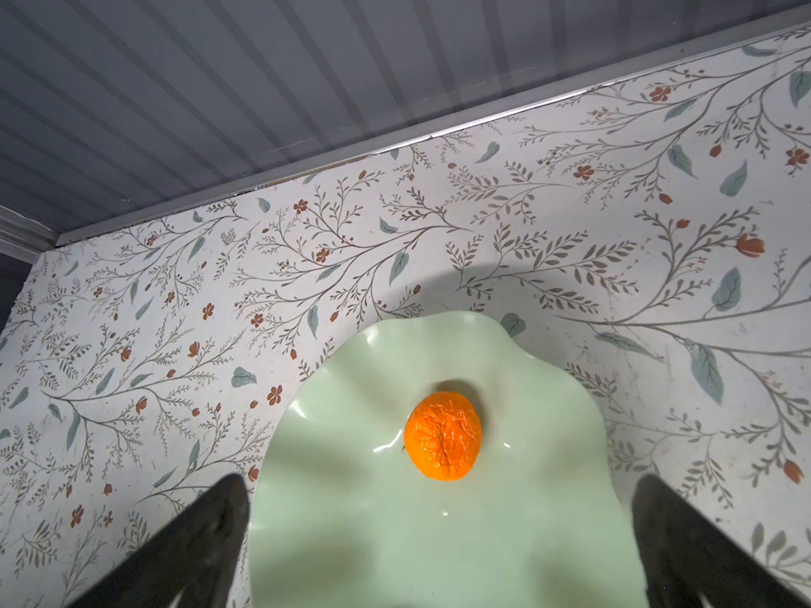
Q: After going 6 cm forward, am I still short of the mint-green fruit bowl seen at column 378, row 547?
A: yes
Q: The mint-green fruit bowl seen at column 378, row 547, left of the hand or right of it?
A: left
